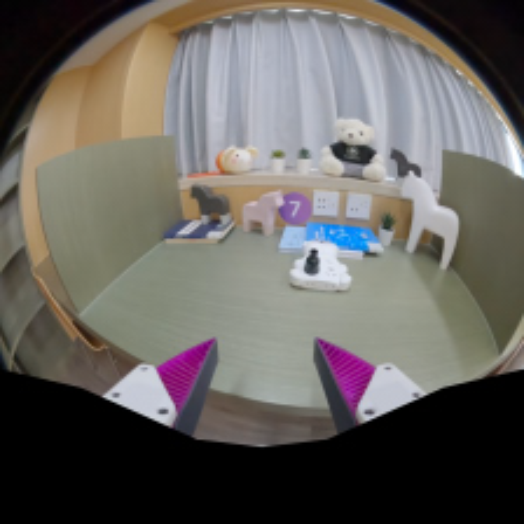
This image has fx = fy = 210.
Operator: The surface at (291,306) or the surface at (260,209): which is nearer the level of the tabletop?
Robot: It's the surface at (291,306).
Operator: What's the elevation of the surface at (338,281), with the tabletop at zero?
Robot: Its height is 2.6 centimeters.
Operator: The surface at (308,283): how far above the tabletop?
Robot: Its height is 1.7 centimeters.
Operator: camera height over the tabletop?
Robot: It's 27.1 centimeters up.
